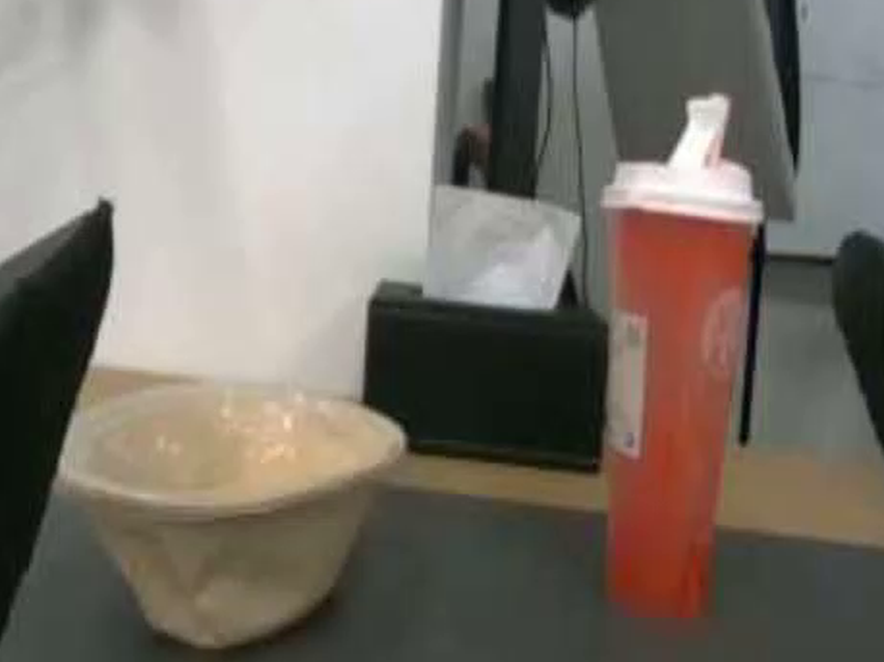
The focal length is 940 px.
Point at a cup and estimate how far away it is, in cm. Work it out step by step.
Position in the image: (686, 217)
Endpoints: (610, 357), (742, 357)
Size in the image = 742 - 610 = 132 px
Real size: about 7.0 cm
Depth = focal length * real size / size in the image = 940 * 7.0 / 132 = 49.8 cm
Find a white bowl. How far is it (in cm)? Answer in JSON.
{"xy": [203, 535], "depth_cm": 41.1}
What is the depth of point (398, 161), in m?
0.920
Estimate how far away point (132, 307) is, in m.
0.952
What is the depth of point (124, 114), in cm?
94.4
